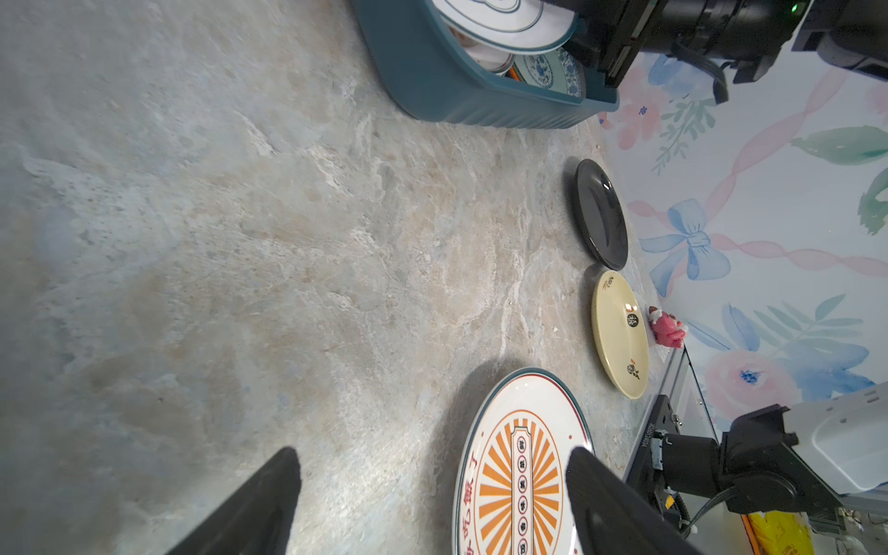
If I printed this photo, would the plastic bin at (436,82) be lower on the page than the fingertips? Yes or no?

No.

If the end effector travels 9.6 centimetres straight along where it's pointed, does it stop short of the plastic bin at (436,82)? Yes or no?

Yes.

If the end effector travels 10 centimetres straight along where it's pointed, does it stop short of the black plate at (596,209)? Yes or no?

Yes.

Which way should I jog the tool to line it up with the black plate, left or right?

Right.

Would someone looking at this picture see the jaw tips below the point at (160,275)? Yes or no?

Yes.

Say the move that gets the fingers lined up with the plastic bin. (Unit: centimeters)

Left by 0.1 centimetres and up by 10.6 centimetres.

